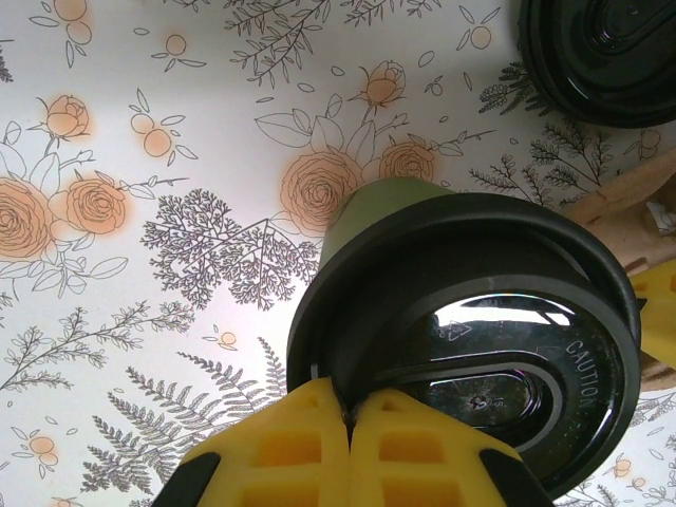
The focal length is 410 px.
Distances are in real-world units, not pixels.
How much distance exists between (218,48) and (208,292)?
0.113 m

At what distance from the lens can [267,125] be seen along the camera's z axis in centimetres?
18.6

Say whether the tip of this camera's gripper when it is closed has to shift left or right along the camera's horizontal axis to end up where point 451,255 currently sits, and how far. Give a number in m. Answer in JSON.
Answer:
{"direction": "right", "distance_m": 0.020}

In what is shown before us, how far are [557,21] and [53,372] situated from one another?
284 millimetres

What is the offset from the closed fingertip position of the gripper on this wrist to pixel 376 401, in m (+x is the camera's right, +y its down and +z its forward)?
(0.005, -0.005, -0.012)

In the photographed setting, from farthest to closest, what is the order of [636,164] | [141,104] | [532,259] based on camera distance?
1. [636,164]
2. [141,104]
3. [532,259]

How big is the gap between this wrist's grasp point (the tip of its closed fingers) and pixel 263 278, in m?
0.123

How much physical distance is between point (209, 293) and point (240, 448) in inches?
5.98

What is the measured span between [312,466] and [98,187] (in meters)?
0.179

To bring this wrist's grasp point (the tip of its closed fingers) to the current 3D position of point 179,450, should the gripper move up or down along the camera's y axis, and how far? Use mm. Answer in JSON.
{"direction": "down", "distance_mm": 79}

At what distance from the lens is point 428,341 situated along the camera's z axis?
88mm

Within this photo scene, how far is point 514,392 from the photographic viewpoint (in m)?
0.097

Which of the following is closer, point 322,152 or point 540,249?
point 540,249

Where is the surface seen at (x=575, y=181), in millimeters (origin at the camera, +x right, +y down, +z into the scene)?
(116, -36, 203)

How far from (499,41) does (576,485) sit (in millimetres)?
172

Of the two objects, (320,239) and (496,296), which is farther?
(320,239)

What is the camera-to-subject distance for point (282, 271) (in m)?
0.207

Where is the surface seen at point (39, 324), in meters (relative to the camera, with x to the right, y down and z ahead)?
(-0.154, 0.036, 0.207)

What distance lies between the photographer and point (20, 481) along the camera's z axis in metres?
0.235

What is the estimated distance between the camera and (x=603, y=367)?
93 mm

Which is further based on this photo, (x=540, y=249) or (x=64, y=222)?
(x=64, y=222)

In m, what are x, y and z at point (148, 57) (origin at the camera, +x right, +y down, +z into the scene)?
(-0.083, -0.084, 0.174)

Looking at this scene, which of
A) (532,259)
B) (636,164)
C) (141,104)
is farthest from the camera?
(636,164)

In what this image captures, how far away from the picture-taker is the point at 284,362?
0.223m

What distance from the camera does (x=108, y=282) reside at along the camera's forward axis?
203mm

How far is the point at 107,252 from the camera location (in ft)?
0.652

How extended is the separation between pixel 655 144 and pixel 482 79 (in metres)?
0.095
